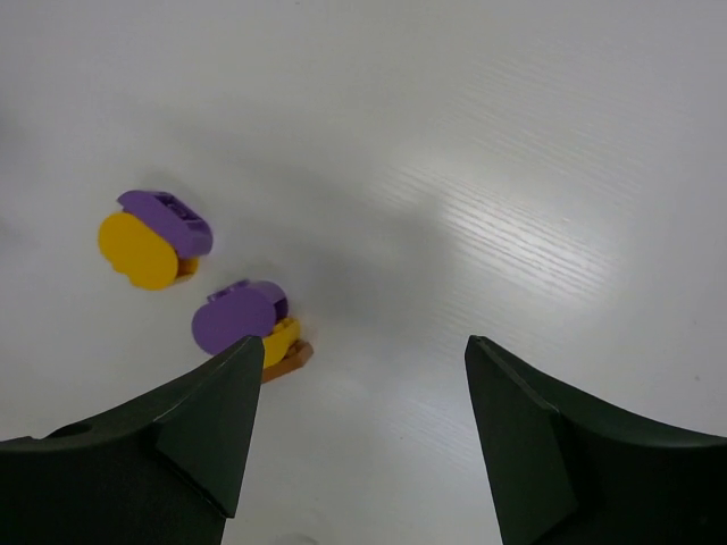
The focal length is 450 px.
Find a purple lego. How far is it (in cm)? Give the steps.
Position in the image: (165, 215)
Endpoints: (134, 191), (208, 252)
Apparent size = √((208 - 134)² + (252 - 191)²) = 96 px
Real size ≈ 6.3 cm
Distance from the camera = focal length · real size / apparent size = 450 · 6.3 / 96 = 29.5 cm
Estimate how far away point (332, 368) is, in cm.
33.2
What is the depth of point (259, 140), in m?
0.314
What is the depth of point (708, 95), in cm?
27.9
